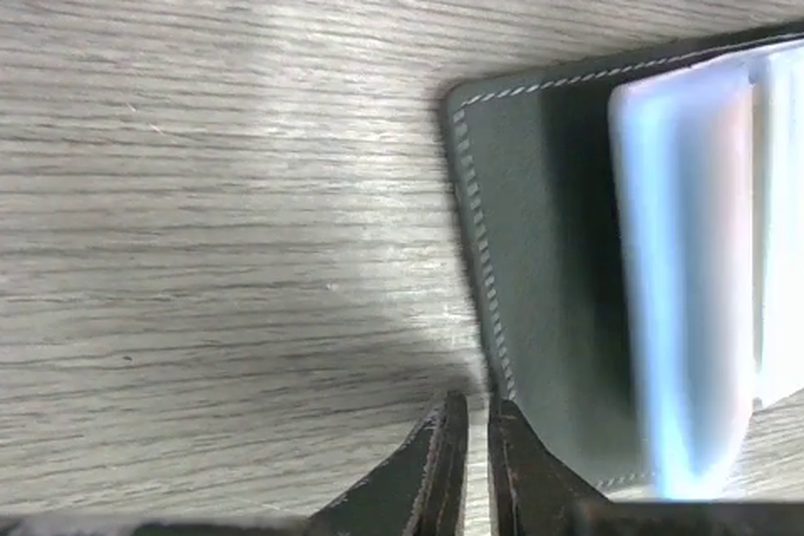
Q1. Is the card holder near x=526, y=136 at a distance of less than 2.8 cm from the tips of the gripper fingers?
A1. no

